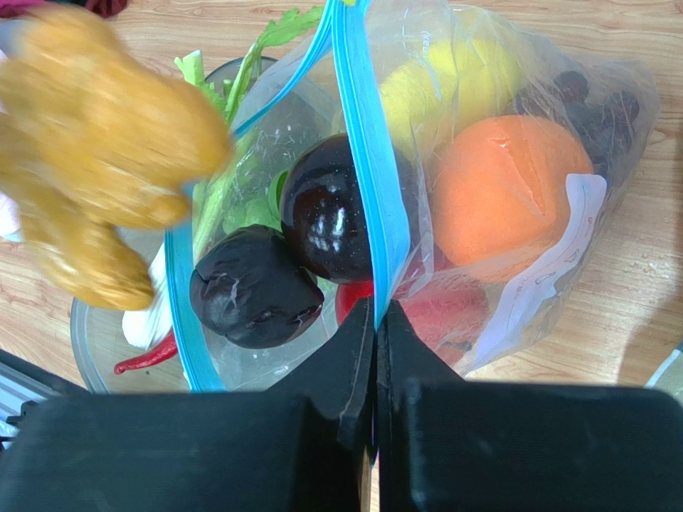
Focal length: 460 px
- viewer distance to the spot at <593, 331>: 31.3 centimeters
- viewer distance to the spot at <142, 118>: 12.9 centimeters
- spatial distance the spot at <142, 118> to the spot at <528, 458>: 13.0 centimeters
